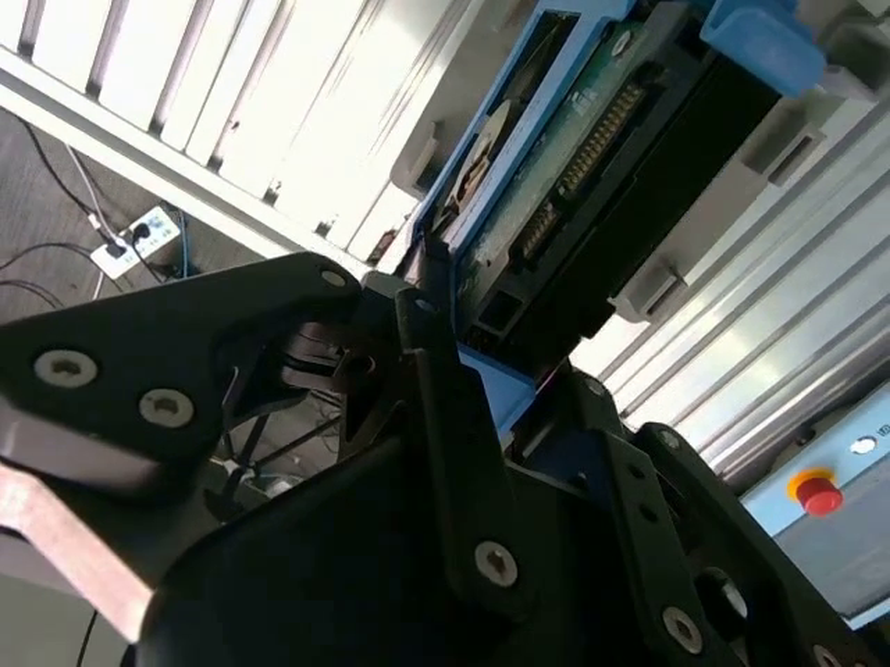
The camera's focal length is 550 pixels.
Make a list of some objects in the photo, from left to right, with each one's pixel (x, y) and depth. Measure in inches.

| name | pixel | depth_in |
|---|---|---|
| white power strip | [162, 228] | 49.4 |
| red emergency stop button | [818, 496] | 16.4 |

